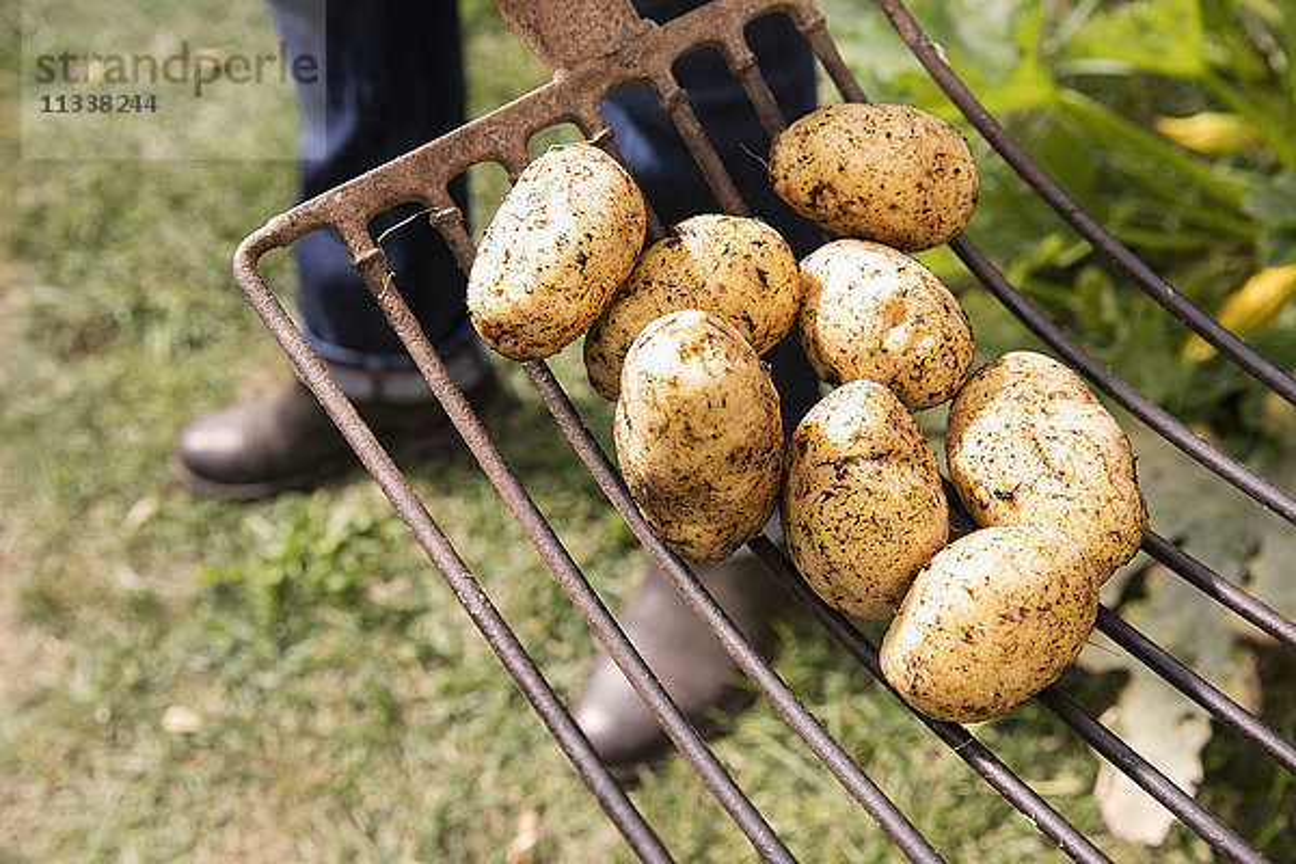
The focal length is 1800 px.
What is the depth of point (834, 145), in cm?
84.2
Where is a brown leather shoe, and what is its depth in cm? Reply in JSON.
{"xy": [301, 439], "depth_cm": 119.6}
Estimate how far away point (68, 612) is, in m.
1.139
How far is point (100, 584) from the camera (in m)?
1.155
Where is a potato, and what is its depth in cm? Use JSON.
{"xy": [698, 435], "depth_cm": 75.0}
